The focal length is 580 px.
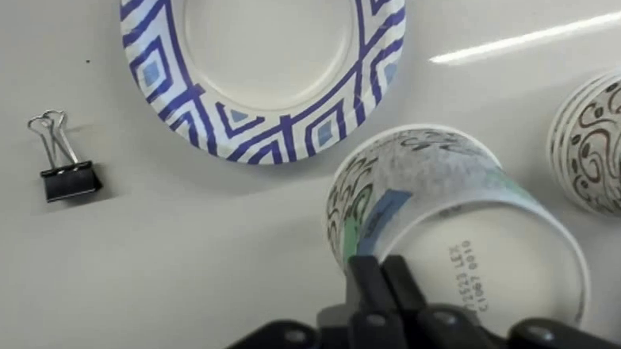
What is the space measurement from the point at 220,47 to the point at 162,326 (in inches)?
7.61

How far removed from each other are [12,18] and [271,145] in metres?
0.174

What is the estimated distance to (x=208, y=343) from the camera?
398 mm

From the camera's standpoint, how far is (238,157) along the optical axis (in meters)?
0.329

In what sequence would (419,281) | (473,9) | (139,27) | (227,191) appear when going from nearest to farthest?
(419,281), (139,27), (473,9), (227,191)

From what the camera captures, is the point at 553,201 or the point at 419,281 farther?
the point at 553,201

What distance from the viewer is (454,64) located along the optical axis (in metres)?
0.356

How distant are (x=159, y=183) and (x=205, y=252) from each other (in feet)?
0.179

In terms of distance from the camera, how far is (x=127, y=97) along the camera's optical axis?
35.6 centimetres

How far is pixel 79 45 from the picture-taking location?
1.146 ft

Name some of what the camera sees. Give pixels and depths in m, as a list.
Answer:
- patterned plate (271, 123): 0.349 m
- binder clip (70, 178): 0.356 m

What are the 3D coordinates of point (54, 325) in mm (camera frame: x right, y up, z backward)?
(-181, -106, -394)

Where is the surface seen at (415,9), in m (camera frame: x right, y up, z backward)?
(0.060, 0.095, -0.348)

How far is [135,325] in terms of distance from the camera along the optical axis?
1.294ft

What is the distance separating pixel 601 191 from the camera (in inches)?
12.69

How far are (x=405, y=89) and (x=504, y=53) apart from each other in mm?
60

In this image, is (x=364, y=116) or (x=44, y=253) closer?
(x=364, y=116)

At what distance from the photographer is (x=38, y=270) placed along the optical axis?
384 mm
